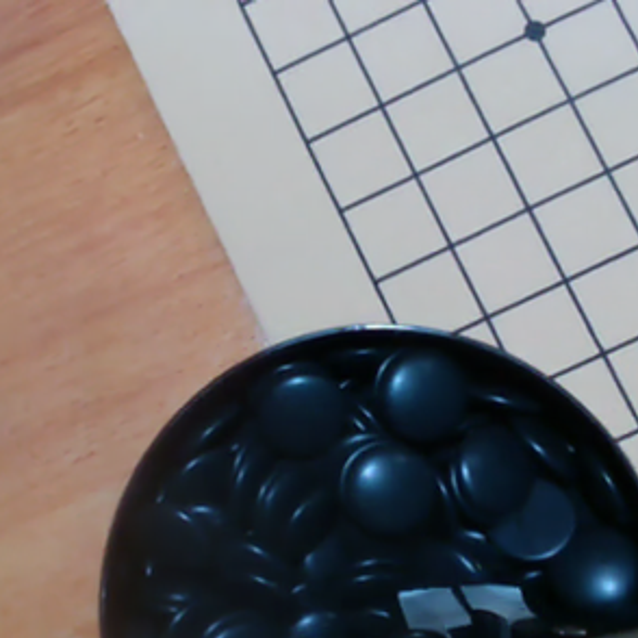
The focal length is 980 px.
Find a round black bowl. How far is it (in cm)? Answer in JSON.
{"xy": [383, 465], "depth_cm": 22.8}
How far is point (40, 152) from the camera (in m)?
0.287
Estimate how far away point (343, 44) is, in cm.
28.3
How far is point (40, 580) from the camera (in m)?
0.276
